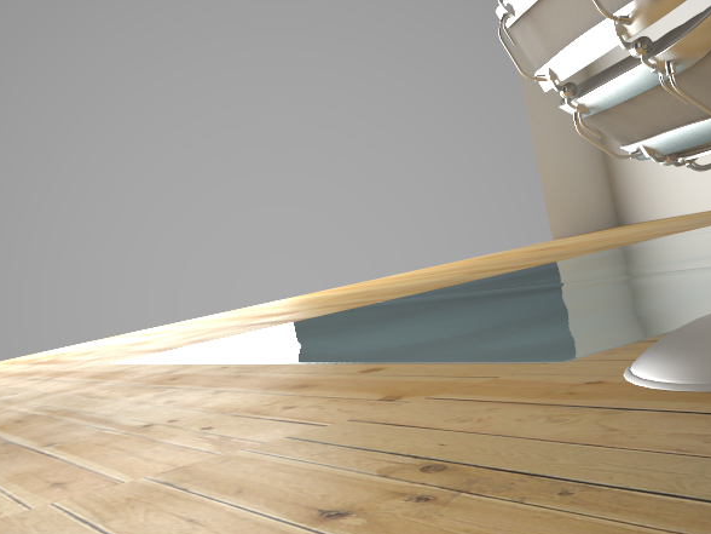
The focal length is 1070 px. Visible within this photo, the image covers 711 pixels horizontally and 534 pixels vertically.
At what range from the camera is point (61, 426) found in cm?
205

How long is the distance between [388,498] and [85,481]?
0.56 meters

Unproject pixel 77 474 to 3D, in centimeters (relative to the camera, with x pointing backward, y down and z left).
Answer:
(-144, 28, 38)

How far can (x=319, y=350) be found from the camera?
2608 millimetres

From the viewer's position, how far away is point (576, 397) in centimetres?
129

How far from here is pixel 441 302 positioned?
3.51 m

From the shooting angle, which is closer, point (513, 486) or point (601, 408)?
point (513, 486)

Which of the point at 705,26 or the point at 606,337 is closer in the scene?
the point at 705,26

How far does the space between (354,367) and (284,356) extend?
0.57 m

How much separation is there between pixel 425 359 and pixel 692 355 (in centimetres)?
79

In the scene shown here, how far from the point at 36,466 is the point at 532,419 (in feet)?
2.56

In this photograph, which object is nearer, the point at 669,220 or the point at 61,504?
the point at 61,504

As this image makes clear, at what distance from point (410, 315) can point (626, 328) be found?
53.8 inches

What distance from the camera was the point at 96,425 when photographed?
6.42 feet

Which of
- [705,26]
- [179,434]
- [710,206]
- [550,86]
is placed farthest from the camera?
[710,206]

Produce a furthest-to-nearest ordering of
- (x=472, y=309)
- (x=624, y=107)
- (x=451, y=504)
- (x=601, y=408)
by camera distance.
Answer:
(x=472, y=309) > (x=624, y=107) > (x=601, y=408) > (x=451, y=504)

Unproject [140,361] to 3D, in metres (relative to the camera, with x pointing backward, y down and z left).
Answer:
(-3.54, 0.32, 0.72)

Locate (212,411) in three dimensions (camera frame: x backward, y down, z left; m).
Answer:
(-1.84, 0.25, 0.25)

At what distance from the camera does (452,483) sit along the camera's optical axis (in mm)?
974

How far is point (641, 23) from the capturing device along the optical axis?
1104 mm

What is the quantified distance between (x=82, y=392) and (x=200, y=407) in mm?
925

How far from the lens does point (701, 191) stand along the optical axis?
7616 millimetres

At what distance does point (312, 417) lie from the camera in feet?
5.06
